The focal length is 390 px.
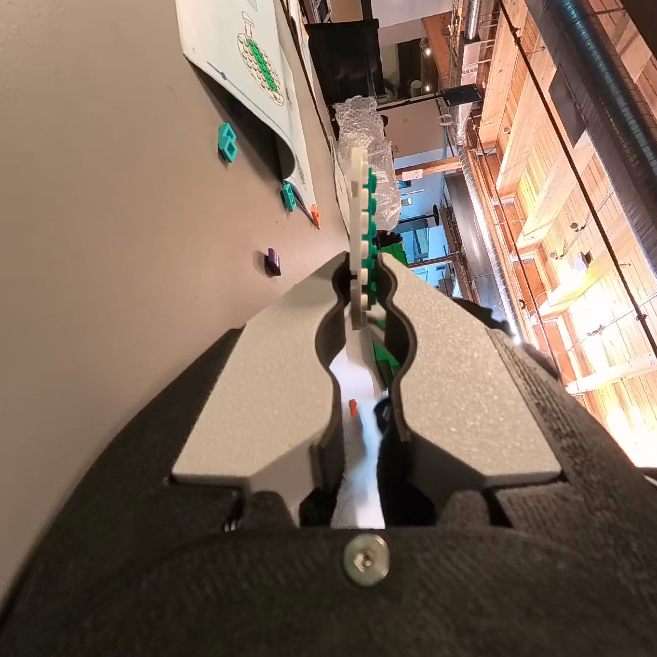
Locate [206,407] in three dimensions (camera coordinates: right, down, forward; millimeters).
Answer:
(-23, 15, 80)

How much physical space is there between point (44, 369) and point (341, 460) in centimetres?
5.6

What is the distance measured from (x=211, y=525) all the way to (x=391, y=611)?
0.094ft

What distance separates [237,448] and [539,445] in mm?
53

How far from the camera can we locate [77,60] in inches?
3.67

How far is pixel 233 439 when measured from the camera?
7.4cm

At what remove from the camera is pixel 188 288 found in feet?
0.412

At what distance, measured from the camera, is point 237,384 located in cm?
8.4

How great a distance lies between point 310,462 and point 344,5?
3.048 metres

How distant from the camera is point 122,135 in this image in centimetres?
10.5

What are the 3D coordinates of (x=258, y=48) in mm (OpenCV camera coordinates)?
(-37, -151, 202)

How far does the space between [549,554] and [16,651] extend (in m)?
0.066

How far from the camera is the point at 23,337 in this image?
72mm

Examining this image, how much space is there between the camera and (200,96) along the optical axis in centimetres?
15.8

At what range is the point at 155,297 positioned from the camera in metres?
0.108

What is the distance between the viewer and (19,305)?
71mm

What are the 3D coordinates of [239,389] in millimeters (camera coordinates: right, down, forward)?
(-17, 12, 83)

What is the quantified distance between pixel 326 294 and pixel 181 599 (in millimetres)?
72
